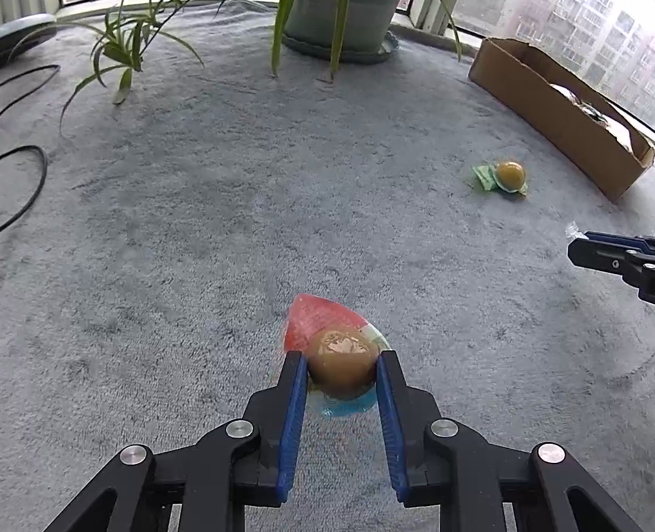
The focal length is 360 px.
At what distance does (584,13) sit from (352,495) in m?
0.767

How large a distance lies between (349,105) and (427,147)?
7.9 centimetres

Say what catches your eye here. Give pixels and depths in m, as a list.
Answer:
- potted plant (342, 7): 0.233 m
- grey fleece blanket (232, 209): 0.206 m

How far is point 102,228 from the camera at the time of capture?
182 millimetres

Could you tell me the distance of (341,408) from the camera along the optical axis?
0.127 meters

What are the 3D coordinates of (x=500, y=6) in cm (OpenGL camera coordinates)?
(28.7, 44.2, -42.6)

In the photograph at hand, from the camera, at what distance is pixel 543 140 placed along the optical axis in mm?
345

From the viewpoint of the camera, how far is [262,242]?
0.196 meters

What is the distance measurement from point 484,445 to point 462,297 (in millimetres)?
140

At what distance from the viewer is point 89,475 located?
11.1cm

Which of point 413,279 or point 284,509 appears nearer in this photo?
point 284,509

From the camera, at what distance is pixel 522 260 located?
0.740ft

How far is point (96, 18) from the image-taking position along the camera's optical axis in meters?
0.376

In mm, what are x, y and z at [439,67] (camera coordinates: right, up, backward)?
(144, 260, -395)

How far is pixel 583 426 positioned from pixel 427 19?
55.0 centimetres

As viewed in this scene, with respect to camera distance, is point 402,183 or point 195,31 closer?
point 402,183

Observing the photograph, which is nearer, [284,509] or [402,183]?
[284,509]

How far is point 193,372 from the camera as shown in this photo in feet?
0.493
